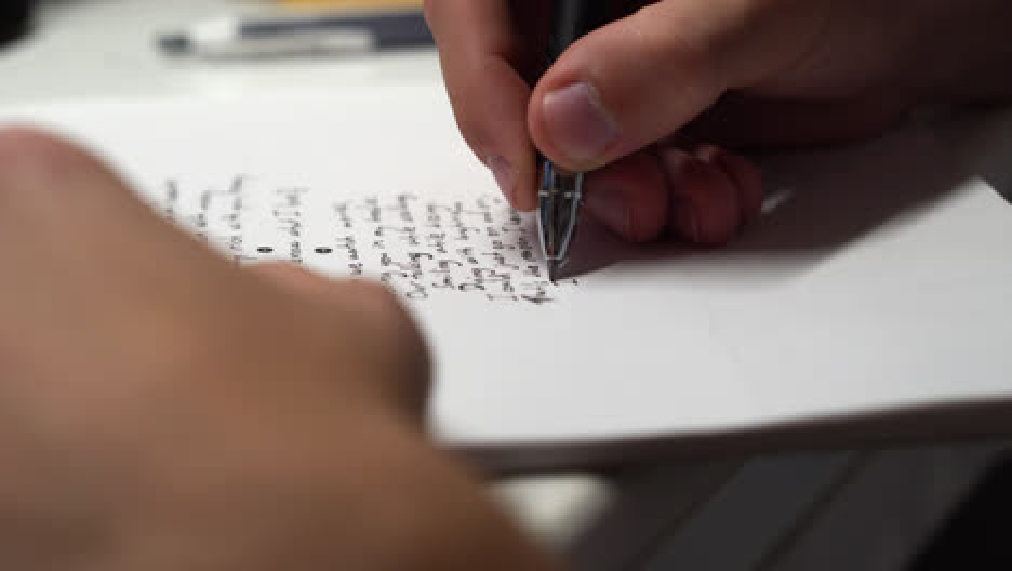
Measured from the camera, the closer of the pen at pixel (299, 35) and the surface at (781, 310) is the surface at (781, 310).
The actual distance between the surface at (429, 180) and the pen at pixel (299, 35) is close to 17.0 centimetres.
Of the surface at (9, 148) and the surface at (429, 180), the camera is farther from the surface at (429, 180).
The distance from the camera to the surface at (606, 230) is 50.3 centimetres.
